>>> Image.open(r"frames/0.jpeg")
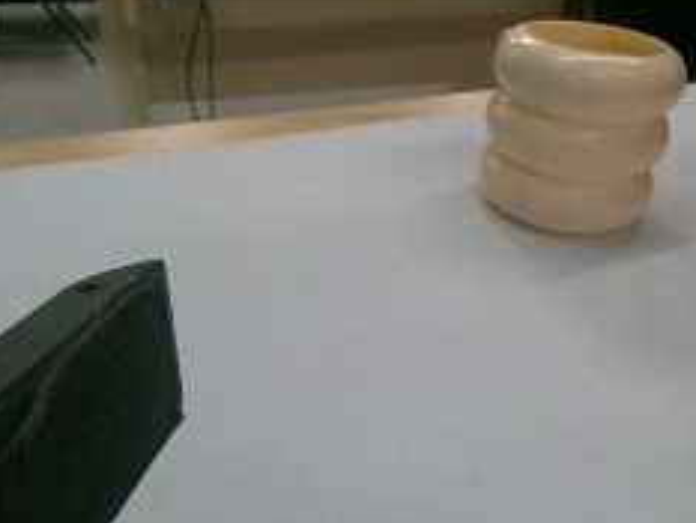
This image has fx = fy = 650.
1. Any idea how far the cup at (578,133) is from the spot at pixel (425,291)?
11.5 cm
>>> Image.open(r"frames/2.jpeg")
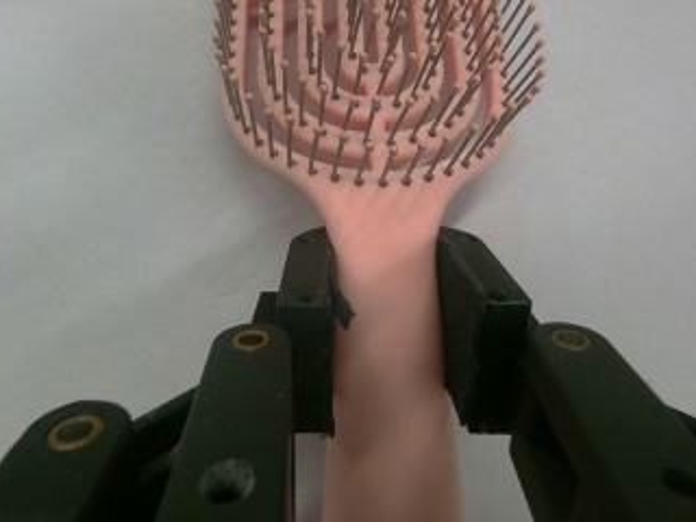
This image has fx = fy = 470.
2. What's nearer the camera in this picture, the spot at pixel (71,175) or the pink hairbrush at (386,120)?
the pink hairbrush at (386,120)
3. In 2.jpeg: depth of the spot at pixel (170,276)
11.2 cm
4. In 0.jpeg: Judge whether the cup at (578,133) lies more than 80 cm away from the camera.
no
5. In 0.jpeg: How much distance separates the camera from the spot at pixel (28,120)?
238.5 cm
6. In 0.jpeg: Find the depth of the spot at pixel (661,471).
21.3 cm
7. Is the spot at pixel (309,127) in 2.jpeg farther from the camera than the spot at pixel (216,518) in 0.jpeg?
no
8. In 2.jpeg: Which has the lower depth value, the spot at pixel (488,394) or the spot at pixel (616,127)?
the spot at pixel (488,394)
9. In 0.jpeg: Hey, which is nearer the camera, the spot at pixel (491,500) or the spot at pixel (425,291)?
the spot at pixel (491,500)
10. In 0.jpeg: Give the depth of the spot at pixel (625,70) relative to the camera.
30.3 cm
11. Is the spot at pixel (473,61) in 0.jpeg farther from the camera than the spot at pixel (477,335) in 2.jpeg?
yes
